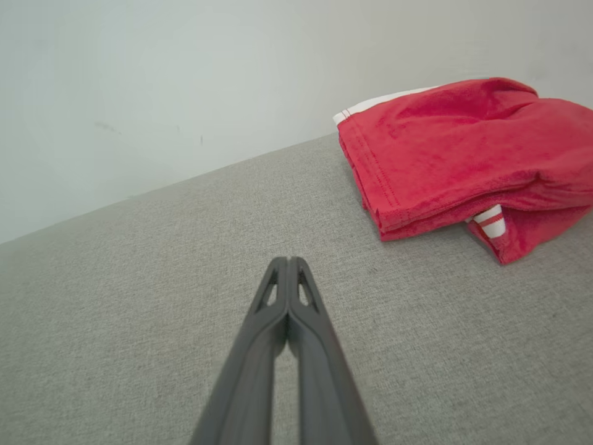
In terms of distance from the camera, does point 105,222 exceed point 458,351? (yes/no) yes
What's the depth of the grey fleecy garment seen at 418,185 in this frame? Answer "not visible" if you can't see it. not visible
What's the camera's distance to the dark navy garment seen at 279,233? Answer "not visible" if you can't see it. not visible
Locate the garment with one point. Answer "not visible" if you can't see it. 490,153
